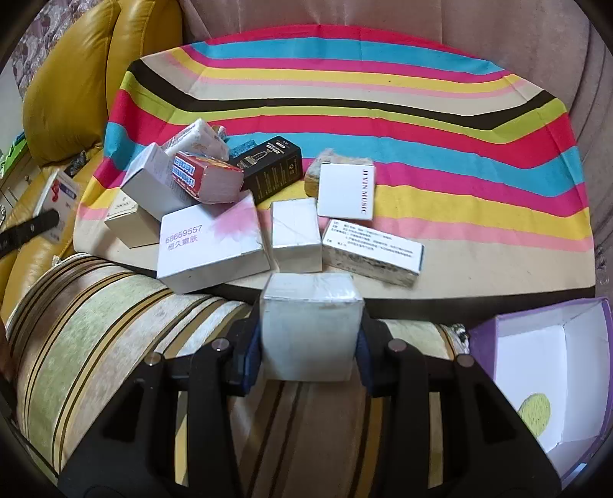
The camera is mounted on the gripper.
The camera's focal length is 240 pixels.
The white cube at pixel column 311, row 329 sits 9.1 centimeters from the camera.
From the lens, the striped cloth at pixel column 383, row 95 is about 40.1 centimeters away.
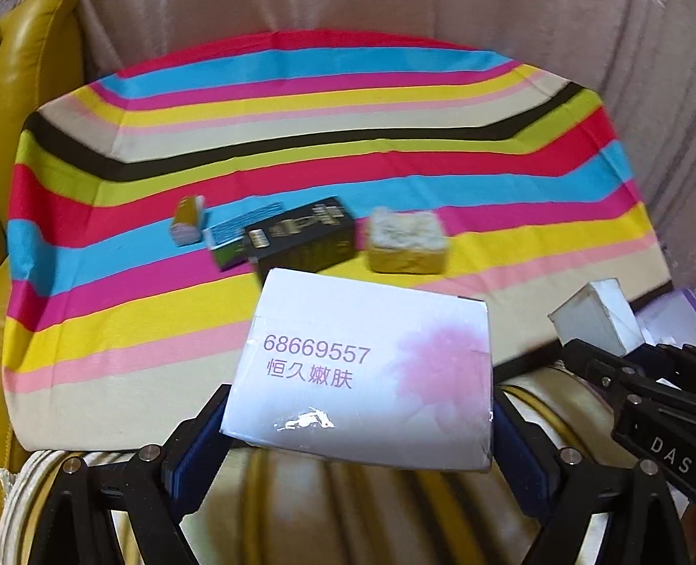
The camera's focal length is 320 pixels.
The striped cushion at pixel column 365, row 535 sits 9.9 centimeters from the camera.
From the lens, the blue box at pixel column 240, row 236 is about 23.4 centimeters away.
